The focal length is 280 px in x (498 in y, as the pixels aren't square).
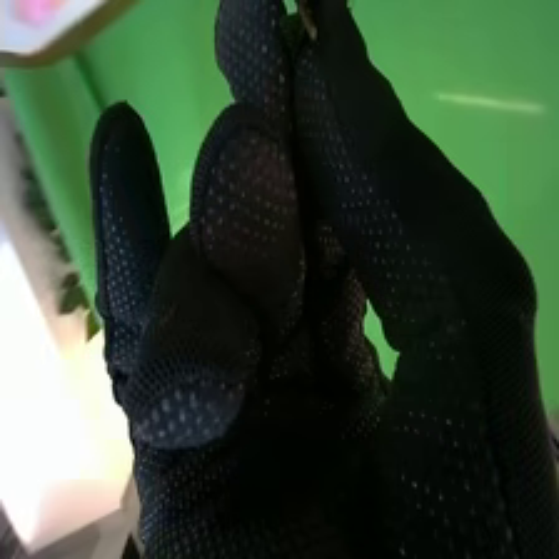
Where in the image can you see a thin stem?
[305, 18]

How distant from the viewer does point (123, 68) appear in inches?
29.68

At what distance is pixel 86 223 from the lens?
86.7 cm

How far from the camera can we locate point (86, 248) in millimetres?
887
